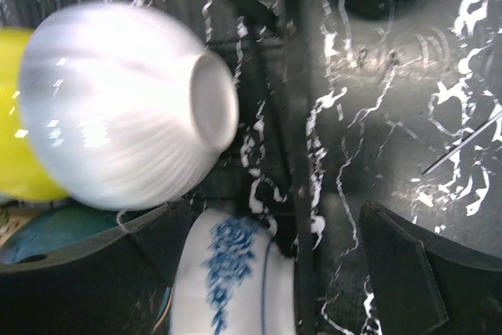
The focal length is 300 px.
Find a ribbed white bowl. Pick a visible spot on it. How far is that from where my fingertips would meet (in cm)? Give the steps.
Where the fingertips would meet: at (272, 206), depth: about 14.9 cm
Ribbed white bowl: at (124, 105), depth: about 13.0 cm
Forward = object depth - fingertip depth = 13.0 - 14.9 = -1.9 cm
Right of the fingertips: about -6.3 cm
Down from the fingertips: about -4.6 cm
Distance = sqrt(forward^2 + right^2 + down^2) = sqrt((-1.9)^2 + (-6.3)^2 + (-4.6)^2) = 8.0 cm
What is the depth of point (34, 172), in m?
0.172
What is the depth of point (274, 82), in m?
0.229
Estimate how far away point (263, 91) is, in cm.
23.3
